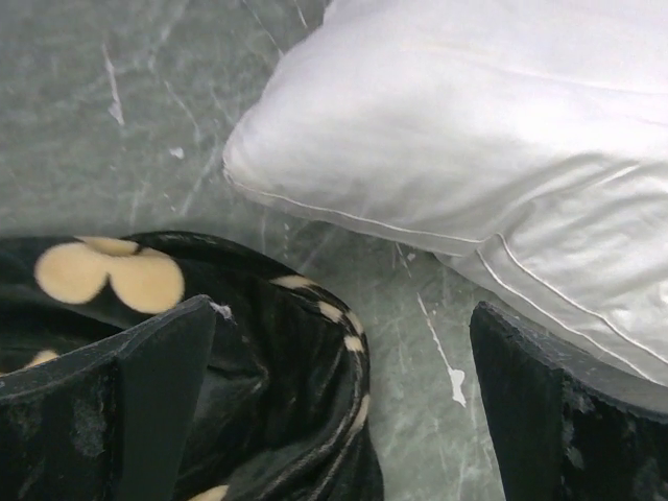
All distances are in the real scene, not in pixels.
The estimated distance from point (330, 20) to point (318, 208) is 140mm.
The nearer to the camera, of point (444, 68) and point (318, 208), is point (444, 68).
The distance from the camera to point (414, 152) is 282mm.
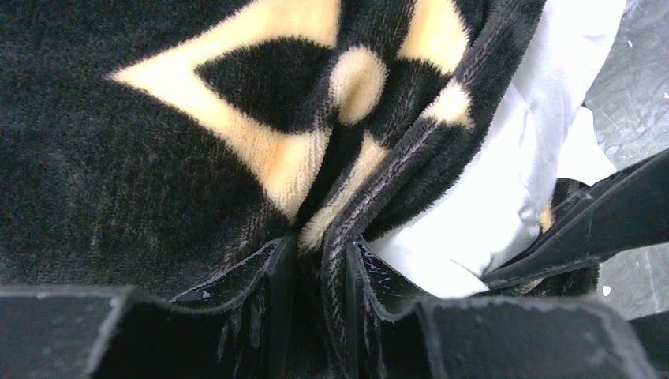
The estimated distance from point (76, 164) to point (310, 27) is 95mm.
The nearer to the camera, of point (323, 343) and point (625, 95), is point (323, 343).
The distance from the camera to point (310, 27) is 119mm.
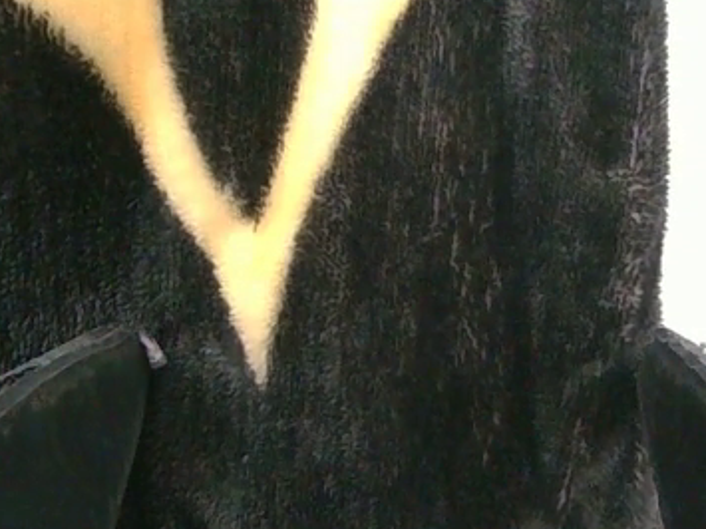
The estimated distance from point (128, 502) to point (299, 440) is 30mm.
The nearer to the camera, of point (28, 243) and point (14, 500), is point (14, 500).
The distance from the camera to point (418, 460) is 150mm.
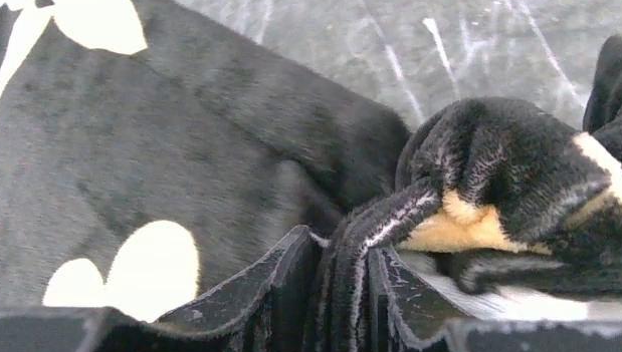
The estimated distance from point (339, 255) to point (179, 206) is 103mm.
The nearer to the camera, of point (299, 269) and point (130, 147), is point (299, 269).
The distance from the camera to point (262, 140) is 209mm.
